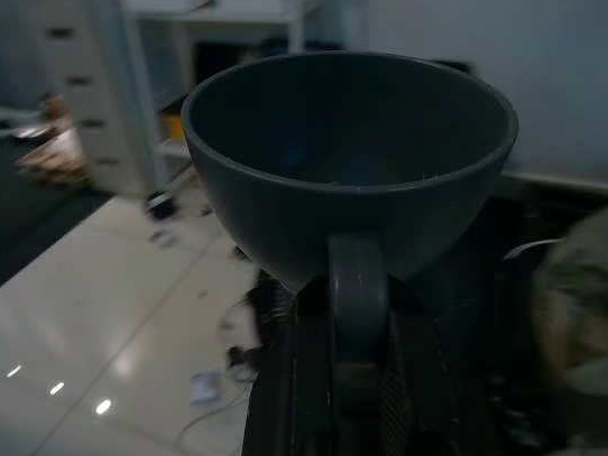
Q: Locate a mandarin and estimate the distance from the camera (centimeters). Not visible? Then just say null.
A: null
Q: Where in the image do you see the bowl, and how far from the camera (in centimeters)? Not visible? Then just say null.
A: [349, 157], 18.8 centimeters
